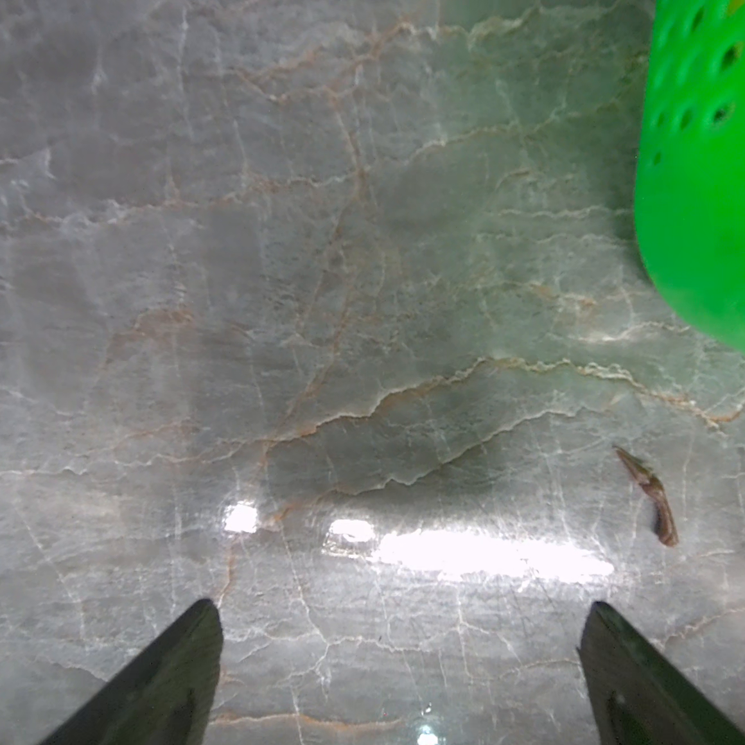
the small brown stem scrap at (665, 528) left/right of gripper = Right.
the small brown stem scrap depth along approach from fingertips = 32 millimeters.
